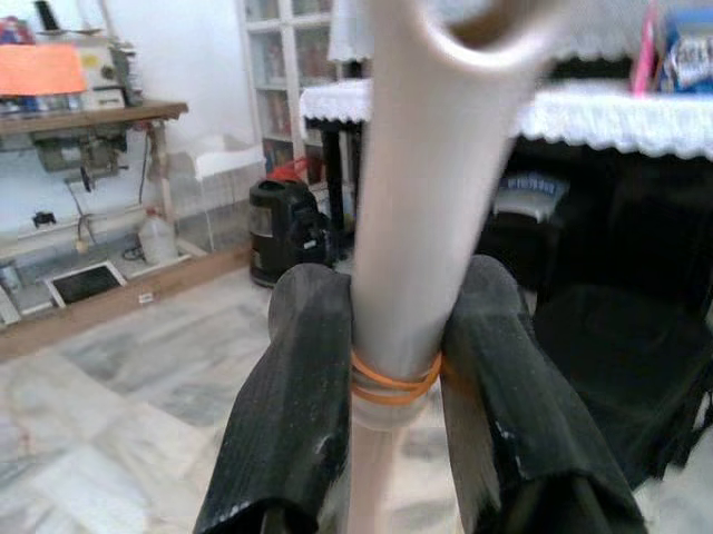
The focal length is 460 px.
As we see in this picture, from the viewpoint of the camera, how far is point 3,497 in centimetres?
101.8

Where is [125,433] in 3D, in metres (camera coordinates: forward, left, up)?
(1.170, 0.616, -0.440)

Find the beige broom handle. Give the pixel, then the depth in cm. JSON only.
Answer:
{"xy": [412, 200], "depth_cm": 6.8}

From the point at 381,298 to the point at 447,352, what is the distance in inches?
0.71

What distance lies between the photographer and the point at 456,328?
0.266ft

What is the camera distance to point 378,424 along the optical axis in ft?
0.318

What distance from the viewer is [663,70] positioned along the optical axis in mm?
1134

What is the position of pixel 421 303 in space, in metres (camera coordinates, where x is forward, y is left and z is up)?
(0.078, -0.010, -0.007)

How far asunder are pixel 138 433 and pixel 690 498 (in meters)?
1.301

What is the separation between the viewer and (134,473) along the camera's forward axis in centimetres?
106.2

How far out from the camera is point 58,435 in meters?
1.173

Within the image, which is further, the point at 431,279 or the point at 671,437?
the point at 671,437

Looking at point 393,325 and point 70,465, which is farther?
point 70,465

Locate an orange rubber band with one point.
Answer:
[392, 379]

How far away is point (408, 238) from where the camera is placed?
7.1 cm

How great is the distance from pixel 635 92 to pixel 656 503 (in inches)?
38.26

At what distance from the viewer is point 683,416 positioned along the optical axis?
0.939 metres
